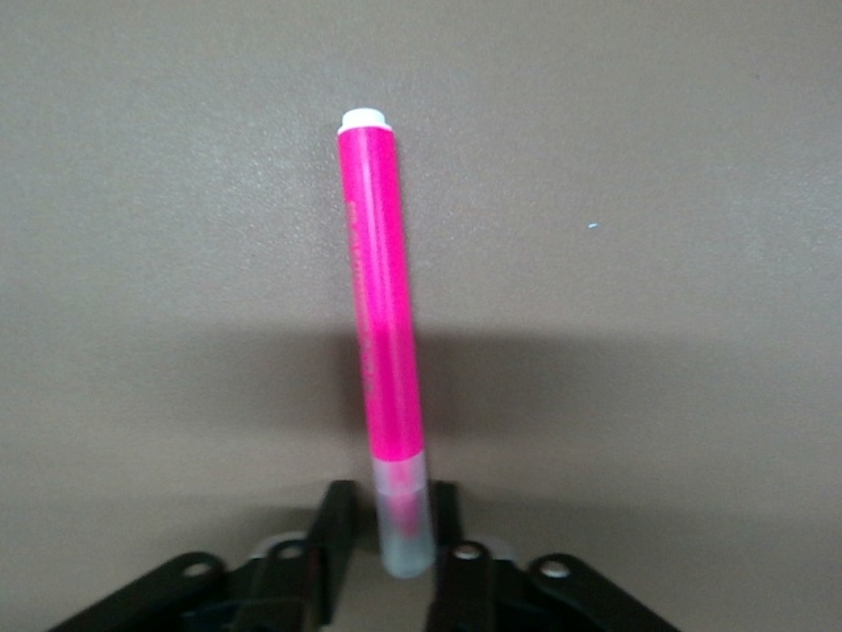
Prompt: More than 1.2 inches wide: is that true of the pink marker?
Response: Nope

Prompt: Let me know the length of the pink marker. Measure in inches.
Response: 5.1 inches

